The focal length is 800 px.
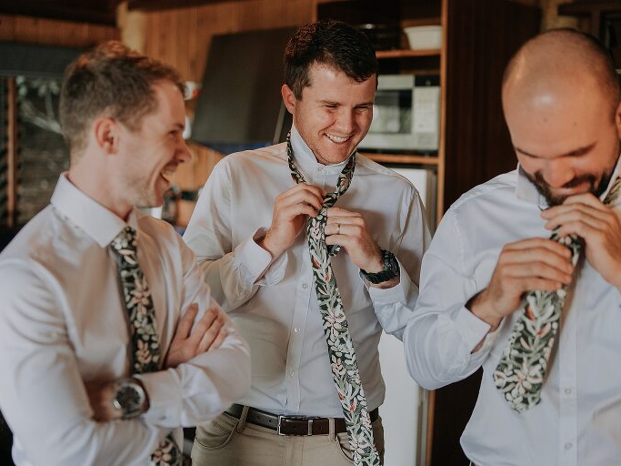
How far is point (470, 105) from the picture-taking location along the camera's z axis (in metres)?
3.56

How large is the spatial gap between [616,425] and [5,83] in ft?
17.3

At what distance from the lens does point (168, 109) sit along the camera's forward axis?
147cm

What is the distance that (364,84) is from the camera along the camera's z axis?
1.92m

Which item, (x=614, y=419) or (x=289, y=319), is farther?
(x=289, y=319)

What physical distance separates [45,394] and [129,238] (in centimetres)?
33

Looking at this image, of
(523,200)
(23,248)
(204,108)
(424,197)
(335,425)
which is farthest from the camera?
(204,108)

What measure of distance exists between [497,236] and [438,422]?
6.65 feet

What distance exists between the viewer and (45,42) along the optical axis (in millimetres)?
5812

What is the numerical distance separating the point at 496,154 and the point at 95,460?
2804mm

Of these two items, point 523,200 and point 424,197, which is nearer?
point 523,200

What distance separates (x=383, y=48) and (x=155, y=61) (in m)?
2.51

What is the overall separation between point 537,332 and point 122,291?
0.78 m

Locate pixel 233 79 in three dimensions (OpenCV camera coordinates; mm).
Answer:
(-482, -956, 4988)

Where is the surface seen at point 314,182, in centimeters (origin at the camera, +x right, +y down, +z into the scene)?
(1, -13, 209)

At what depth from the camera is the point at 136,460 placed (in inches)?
54.8

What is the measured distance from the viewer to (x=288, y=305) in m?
2.02

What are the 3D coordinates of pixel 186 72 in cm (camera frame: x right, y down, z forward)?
(-87, -113, 564)

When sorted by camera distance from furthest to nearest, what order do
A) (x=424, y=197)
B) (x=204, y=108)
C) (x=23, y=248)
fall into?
(x=204, y=108), (x=424, y=197), (x=23, y=248)

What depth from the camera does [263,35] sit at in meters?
4.85

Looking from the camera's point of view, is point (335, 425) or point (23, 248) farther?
point (335, 425)

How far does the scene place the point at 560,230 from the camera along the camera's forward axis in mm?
1441

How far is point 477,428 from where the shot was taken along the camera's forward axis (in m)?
1.66
